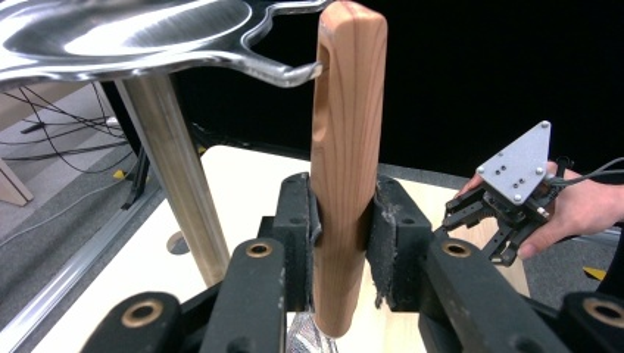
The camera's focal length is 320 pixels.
### If you stretched a string from point (96, 289) straight to the wooden handle seen at (346, 163), how long would it be? Reply in plain English.
The wooden handle seen at (346, 163) lies at a distance from point (96, 289) of about 512 millimetres.

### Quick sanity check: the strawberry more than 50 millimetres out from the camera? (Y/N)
I can't find the strawberry in this picture.

### More than 50 millimetres between the camera and point (302, 196)? (Y/N)
Y

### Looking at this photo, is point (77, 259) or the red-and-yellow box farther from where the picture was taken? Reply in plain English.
I can't spot any red-and-yellow box.

